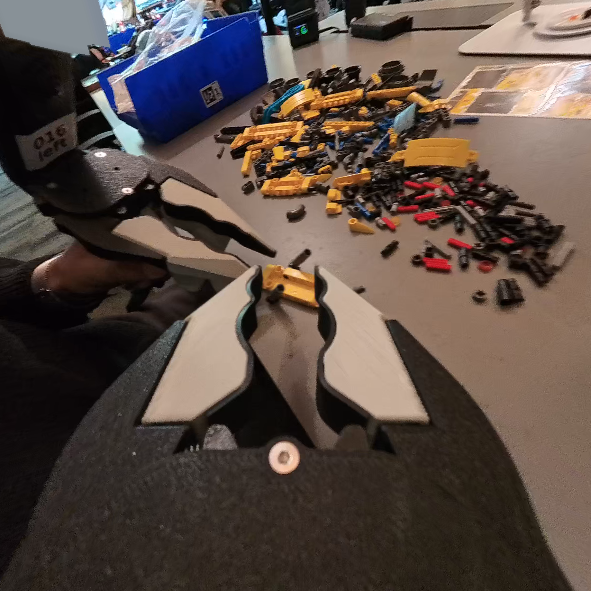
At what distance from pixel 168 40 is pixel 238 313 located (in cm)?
59.1

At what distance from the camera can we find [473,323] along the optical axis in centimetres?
16.0

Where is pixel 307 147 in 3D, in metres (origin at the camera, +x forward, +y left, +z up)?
(0.325, -0.015, 0.186)

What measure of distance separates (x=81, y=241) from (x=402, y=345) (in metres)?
0.20

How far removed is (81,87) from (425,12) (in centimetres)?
209.8

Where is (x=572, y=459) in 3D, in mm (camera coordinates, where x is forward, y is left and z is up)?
(116, -121, -72)

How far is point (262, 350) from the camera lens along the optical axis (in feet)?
0.60

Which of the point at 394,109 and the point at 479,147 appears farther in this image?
the point at 394,109

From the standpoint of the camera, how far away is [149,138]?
52.8 cm

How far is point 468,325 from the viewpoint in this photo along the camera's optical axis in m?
0.16

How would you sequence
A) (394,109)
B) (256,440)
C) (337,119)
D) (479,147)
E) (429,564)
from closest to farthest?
(429,564) < (256,440) < (479,147) < (394,109) < (337,119)

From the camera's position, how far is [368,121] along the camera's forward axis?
334 mm

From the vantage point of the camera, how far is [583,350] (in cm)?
13.9

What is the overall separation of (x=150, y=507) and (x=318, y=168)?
309mm

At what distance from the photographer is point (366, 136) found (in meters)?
0.31

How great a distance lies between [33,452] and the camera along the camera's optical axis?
0.16 meters

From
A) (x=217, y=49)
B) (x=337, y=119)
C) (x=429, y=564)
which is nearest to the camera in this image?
(x=429, y=564)

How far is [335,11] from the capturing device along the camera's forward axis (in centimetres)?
249.6

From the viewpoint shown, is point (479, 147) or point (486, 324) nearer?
point (486, 324)

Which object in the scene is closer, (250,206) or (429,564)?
(429,564)

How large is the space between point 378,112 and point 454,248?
241mm

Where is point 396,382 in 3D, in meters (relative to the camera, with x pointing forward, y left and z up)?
(0.073, -0.028, -0.024)

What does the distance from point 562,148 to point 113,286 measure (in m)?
0.40
